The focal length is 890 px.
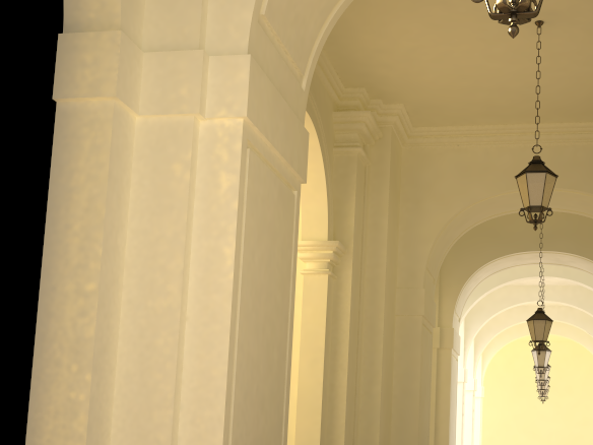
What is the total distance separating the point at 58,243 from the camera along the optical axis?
18.5 feet

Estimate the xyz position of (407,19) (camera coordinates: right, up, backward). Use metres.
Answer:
(1.35, 2.42, -10.99)

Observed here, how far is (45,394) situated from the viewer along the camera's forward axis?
5.41 metres

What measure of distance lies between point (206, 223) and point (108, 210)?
0.62 metres

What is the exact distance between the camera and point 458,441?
26174mm

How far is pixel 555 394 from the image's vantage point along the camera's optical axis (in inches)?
1501

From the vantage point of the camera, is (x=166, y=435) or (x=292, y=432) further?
(x=292, y=432)

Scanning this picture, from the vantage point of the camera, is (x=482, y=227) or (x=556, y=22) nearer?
(x=556, y=22)

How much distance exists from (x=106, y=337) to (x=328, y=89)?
7725mm

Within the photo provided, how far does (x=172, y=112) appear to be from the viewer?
5.95m

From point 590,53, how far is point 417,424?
5943 millimetres

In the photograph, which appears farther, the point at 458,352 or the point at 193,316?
the point at 458,352

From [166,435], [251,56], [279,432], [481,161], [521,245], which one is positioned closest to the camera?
[166,435]

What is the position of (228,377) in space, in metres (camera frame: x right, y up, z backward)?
(-0.43, -0.98, -5.58)

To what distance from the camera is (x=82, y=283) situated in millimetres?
5522

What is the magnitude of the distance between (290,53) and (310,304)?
579 cm

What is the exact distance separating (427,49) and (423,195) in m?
3.19

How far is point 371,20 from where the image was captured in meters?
11.1

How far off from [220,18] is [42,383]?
8.68ft

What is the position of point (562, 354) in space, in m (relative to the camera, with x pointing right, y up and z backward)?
(11.82, -5.82, -38.50)

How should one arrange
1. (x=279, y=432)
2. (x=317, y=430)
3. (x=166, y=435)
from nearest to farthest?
(x=166, y=435) → (x=279, y=432) → (x=317, y=430)

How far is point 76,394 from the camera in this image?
5351mm

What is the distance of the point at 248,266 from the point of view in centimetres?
598
